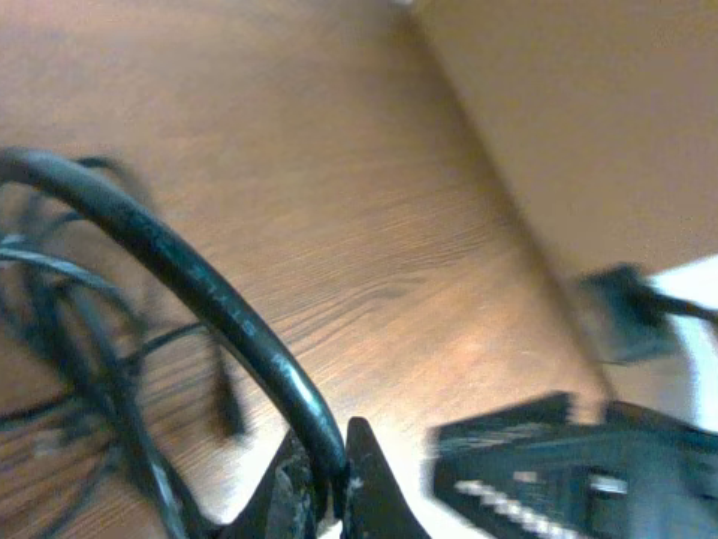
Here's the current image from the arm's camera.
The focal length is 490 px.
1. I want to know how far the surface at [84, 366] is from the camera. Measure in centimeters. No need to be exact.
About 25 centimeters.
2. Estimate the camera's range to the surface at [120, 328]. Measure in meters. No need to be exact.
About 0.27 meters.
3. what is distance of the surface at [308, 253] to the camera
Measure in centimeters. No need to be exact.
About 41 centimeters.
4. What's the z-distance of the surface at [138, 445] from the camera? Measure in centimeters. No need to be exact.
About 25 centimeters.
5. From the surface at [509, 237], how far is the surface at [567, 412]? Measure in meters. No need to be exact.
About 0.51 meters.
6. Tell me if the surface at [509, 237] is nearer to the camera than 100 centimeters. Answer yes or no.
Yes.
